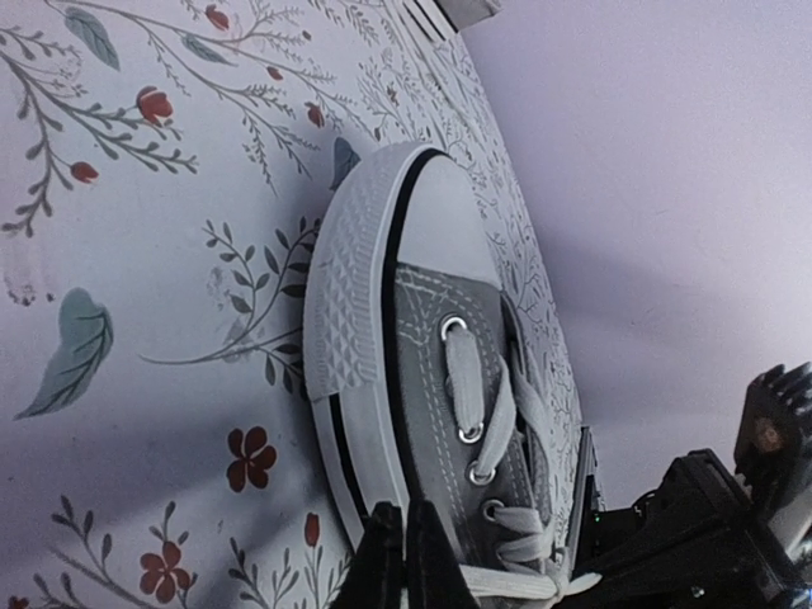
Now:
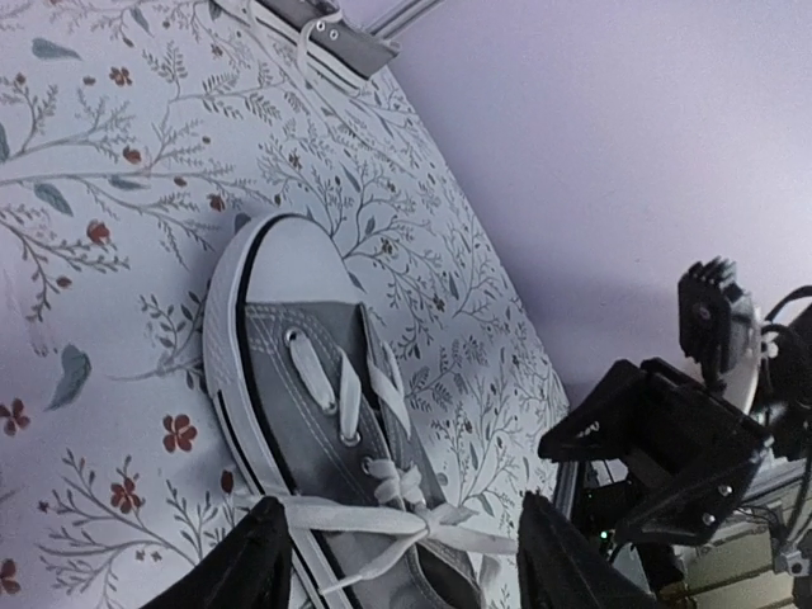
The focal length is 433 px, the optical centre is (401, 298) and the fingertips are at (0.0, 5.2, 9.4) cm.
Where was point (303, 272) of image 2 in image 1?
[462, 236]
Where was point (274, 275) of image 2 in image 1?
[434, 231]
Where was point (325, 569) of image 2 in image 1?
out of view
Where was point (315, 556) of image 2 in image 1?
out of view
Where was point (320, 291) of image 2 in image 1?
[480, 266]
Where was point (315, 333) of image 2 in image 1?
[478, 327]
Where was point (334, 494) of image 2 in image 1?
[455, 545]
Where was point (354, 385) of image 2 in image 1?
[510, 409]
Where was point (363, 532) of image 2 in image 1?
[498, 596]
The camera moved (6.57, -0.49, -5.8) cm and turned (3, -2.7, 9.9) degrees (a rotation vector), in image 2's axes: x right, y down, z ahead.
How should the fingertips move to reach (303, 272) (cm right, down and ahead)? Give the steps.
Match in image 1: (462, 236)
Lens distortion: small
Without the rotation = (462, 236) rotated by (-3, 2.7, -9.9) degrees = (473, 247)
Shift in x = 473 − 303 = 170 px
Pixels from centre = 473 − 401 = 72 px
Depth = (focal length × move right − pixels from centre × move ahead) / shift = (433 × 6.57 − 72 × (-5.8)) / 170 = (2844.81 − (-417.6)) / 170 = 3262.41 / 170 = 19.2 cm
Right of the camera = (x − centre x) × depth / focal length = (303 − 401) × 19.2 / 433 = -4.3 cm
Down from the camera = (y − centre y) × depth / focal length = (272 − 298) × 19.2 / 433 = -1.2 cm
Offset = (right, down, depth) − fingertips = (-4.3, -1.2, 19.2) − (0.0, 5.2, 9.4) = (-4.3, -6.4, 9.8) cm
Would closing now pinch that exact spot? no
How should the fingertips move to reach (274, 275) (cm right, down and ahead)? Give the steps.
Match in image 1: (434, 231)
Lens distortion: small
Without the rotation = (434, 231) rotated by (-3, 2.7, -9.9) degrees = (444, 247)
Shift in x = 444 − 274 = 170 px
Pixels from centre = 444 − 401 = 43 px
Depth = (focal length × move right − pixels from centre × move ahead) / shift = (433 × 6.57 − 43 × (-5.8)) / 170 = (2844.81 − (-249.4)) / 170 = 3094.21 / 170 = 18.2 cm
Right of the camera ≈ -5.5 cm
Down from the camera ≈ -1.0 cm
Offset = (right, down, depth) − fingertips = (-5.5, -1.0, 18.2) − (0.0, 5.2, 9.4) = (-5.5, -6.2, 8.8) cm
Would closing now pinch that exact spot? no
